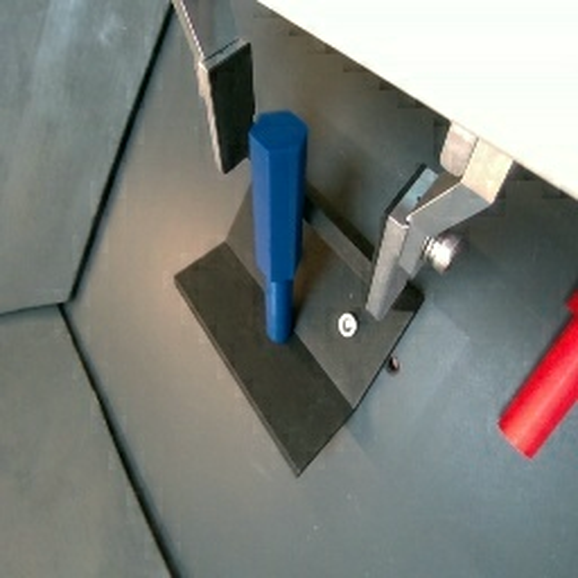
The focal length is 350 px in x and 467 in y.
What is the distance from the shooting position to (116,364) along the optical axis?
318 mm

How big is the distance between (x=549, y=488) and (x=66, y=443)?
342 mm

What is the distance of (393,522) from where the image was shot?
18.1 centimetres

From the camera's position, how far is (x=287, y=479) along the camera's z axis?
21.7 centimetres

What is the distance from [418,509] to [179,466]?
176 mm

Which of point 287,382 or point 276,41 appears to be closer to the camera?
point 287,382

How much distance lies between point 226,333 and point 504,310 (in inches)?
5.57

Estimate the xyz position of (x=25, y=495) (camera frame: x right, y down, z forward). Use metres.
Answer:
(-0.209, 0.127, 0.285)

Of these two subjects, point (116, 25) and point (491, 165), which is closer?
point (491, 165)

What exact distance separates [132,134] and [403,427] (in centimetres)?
28.8

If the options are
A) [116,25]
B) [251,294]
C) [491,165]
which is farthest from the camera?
[116,25]

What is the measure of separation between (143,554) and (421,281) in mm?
253

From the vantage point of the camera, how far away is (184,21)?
13.3cm

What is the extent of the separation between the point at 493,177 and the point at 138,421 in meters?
0.296

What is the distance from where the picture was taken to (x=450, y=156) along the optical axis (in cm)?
8.8

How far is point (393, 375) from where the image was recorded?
0.603 feet

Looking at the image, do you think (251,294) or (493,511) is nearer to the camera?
(493,511)

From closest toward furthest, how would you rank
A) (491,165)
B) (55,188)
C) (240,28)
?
(491,165), (240,28), (55,188)

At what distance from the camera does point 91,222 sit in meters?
0.333

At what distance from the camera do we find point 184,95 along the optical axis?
0.281 metres

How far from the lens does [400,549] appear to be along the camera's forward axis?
179mm

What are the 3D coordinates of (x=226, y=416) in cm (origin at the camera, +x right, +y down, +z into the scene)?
(-3.9, 6.7, 24.5)

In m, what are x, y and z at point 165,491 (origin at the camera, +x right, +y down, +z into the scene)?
(-0.092, 0.120, 0.277)
